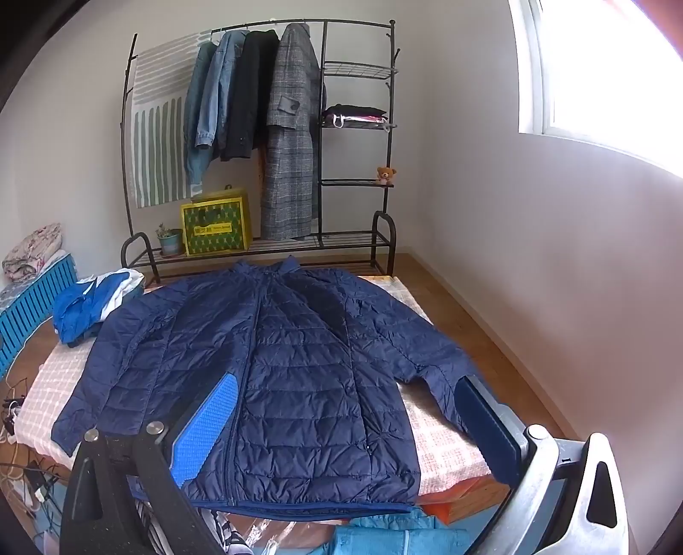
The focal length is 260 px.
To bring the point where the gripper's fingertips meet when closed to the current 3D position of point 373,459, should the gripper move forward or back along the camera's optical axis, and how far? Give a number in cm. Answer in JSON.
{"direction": "forward", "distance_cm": 18.0}

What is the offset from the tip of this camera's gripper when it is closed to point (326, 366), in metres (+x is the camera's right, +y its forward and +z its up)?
(-0.034, 0.339, -0.089)

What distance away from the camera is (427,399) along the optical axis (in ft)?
1.367

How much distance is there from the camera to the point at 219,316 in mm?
572

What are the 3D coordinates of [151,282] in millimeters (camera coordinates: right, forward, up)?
(-1257, 1378, 93)

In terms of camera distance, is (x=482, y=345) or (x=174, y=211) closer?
(x=482, y=345)

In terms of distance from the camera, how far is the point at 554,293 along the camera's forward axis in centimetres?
71.7

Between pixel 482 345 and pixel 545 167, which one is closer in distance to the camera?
pixel 545 167

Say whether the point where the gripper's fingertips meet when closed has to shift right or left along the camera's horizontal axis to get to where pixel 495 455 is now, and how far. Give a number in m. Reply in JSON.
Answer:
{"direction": "right", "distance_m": 0.051}

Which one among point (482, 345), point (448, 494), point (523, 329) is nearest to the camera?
point (448, 494)

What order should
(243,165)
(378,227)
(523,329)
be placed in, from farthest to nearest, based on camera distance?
(378,227), (243,165), (523,329)

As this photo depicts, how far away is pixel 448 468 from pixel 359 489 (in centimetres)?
14.5

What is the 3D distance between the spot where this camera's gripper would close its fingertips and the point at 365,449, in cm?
26.7

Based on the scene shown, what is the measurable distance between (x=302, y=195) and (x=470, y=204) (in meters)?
0.822

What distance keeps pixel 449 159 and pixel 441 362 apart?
4.124ft

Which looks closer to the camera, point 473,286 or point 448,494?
point 448,494

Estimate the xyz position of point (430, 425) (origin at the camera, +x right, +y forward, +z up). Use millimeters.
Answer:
(138, 373, -208)

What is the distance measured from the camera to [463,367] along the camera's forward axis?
471 mm

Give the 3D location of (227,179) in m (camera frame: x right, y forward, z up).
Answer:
(-0.642, 1.233, 0.642)

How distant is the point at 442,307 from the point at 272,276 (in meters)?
0.902

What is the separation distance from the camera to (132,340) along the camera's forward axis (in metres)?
0.435

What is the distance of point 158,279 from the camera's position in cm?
142.4

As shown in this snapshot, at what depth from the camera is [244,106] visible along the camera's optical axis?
0.775m

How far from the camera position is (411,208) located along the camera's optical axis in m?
1.723

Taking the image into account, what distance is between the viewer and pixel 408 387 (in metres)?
0.444

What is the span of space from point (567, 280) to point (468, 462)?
721 millimetres

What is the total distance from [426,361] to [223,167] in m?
1.373
